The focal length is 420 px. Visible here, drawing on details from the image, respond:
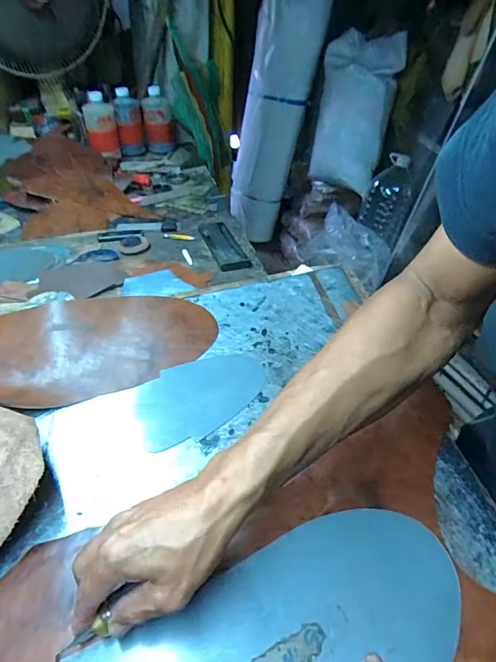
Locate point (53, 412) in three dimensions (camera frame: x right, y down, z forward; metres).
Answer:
(-0.219, 0.092, 0.467)

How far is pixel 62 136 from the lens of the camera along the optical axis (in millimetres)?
1022

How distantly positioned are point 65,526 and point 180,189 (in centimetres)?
78.7

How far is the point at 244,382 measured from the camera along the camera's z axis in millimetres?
497

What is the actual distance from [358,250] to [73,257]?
4.417 ft

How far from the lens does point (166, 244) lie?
2.484 feet

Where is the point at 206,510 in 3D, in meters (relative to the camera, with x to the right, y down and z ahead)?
(-0.028, 0.122, 0.284)

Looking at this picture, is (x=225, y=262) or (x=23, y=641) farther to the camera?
(x=225, y=262)

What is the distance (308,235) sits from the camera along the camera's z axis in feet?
6.97

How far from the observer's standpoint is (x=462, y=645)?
31.3 centimetres

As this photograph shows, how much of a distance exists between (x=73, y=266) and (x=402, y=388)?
1.876ft

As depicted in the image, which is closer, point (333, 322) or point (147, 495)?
point (147, 495)

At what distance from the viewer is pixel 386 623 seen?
325mm

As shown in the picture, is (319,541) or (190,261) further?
(190,261)

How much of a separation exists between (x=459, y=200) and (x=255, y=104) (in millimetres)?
2051

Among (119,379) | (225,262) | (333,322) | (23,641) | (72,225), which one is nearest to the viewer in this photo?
(23,641)

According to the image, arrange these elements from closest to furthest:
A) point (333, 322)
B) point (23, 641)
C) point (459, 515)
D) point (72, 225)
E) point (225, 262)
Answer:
point (23, 641), point (459, 515), point (333, 322), point (225, 262), point (72, 225)

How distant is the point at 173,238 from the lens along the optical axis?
77.4 cm

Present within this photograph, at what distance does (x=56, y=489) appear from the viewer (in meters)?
0.41

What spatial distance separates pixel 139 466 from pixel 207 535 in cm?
16.7

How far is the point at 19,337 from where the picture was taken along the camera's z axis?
1.725ft

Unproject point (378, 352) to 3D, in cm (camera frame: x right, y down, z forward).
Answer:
(10.0, 1.6, 31.9)

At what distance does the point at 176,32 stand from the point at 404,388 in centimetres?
109.9
